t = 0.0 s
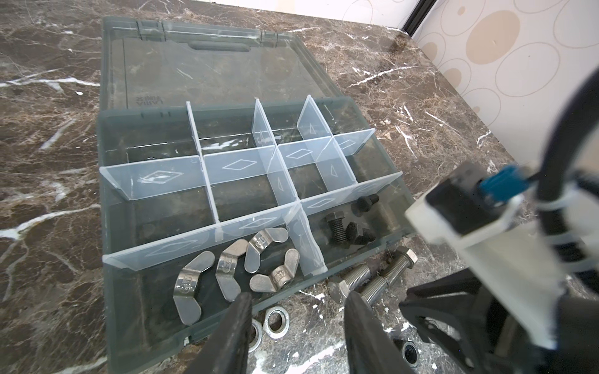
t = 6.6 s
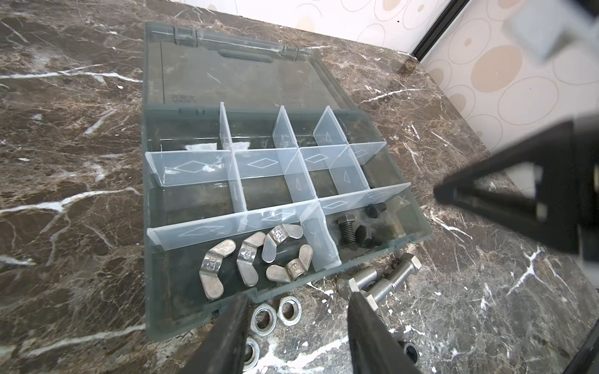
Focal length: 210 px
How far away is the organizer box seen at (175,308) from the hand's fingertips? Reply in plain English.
My estimate: 14.7 cm.
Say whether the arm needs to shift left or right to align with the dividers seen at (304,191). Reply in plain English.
Right, judging by the image.
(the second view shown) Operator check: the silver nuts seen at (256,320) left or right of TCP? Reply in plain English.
For the silver nuts seen at (256,320), it's left.
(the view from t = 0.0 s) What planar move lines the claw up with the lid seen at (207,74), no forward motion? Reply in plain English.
13.0 cm to the left and 8.6 cm up to line up with the lid seen at (207,74).
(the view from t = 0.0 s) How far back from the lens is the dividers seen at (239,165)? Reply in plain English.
Looks like 22.3 cm.
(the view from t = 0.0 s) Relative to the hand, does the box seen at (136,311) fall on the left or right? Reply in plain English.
Left, no doubt.
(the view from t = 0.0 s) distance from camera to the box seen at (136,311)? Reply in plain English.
The depth is 16.8 cm.
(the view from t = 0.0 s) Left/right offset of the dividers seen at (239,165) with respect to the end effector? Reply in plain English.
It's 5.9 cm to the left.
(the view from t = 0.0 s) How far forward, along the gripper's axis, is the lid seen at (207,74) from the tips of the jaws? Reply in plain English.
Around 29.3 cm forward.
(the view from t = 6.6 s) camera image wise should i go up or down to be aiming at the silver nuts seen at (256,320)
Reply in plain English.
Should be down.
